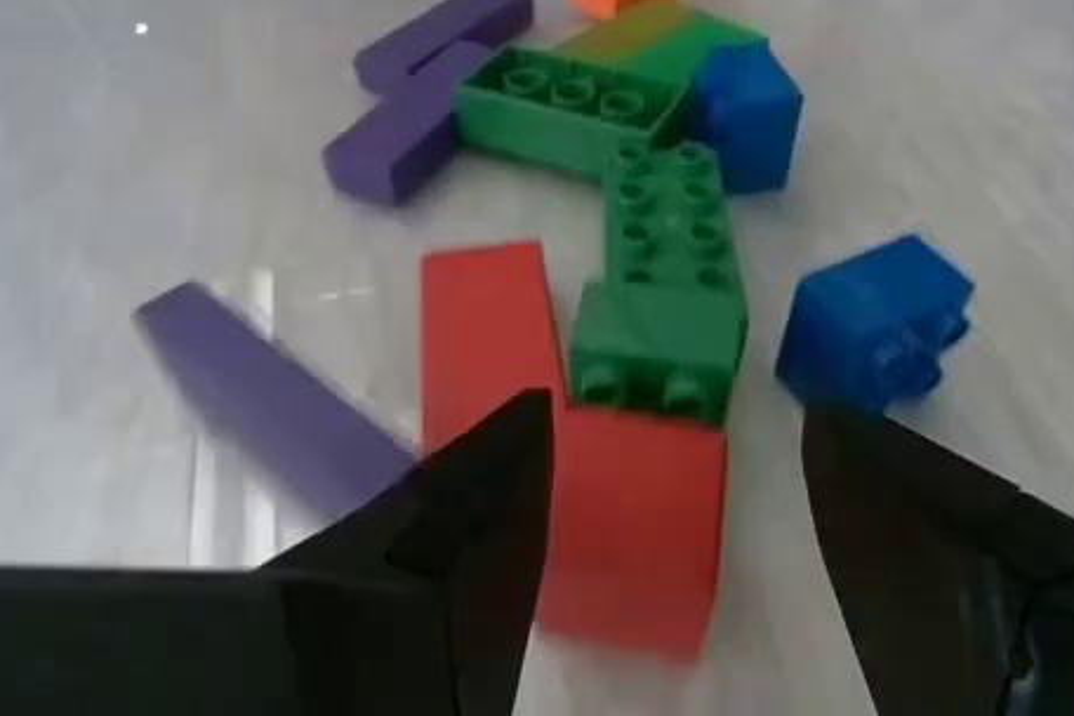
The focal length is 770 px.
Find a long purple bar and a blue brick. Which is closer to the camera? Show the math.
Long purple bar: at (389, 151), depth ≈ 22.1 cm
Blue brick: at (877, 319), depth ≈ 15.2 cm
Comparison: 15.2 < 22.1
Answer: blue brick
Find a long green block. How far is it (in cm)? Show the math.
Position in the image: (552, 111)
Edges: (458, 92), (677, 139)
Span in pixels = √((677 - 458)² + (139 - 92)²) = 224 px
Actual span ≈ 6.8 cm
Depth = focal length · actual span / span in pixels = 770 · 6.8 / 224 = 23.4 cm
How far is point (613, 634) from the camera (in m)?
0.13
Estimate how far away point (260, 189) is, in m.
0.23
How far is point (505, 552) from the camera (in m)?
0.08
